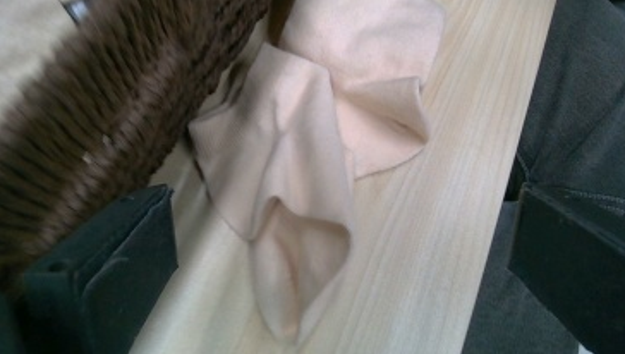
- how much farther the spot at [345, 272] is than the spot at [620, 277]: 0.124m
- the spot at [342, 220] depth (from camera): 0.192m
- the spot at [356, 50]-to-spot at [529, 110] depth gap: 0.142m
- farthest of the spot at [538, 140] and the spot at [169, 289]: The spot at [538, 140]
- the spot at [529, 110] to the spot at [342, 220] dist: 0.240m
